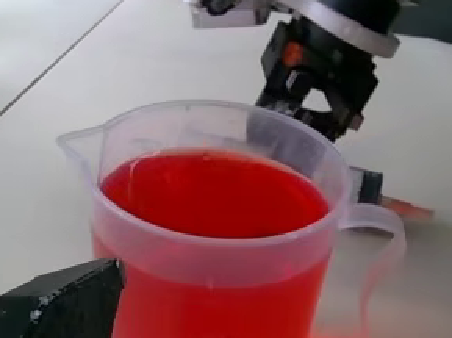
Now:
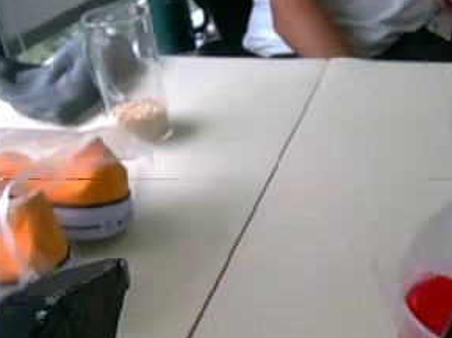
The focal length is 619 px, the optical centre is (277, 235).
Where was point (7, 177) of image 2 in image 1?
out of view
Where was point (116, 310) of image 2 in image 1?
on the gripper
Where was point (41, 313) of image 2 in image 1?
on the gripper
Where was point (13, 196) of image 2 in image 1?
out of view
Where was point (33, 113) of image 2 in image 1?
out of view
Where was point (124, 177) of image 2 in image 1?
out of view
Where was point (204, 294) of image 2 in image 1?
out of view
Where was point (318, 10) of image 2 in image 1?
out of view
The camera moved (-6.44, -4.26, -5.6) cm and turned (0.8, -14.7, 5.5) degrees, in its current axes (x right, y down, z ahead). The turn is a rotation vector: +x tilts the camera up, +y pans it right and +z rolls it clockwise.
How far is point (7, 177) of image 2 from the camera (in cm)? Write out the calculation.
Same point in image 1: out of view, so can't triangulate
Estimated depth ≈ 43.1 cm
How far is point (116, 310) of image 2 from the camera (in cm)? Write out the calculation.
Same point in image 1: it moves with the camera, so can't triangulate
Estimated depth ≈ 9.6 cm
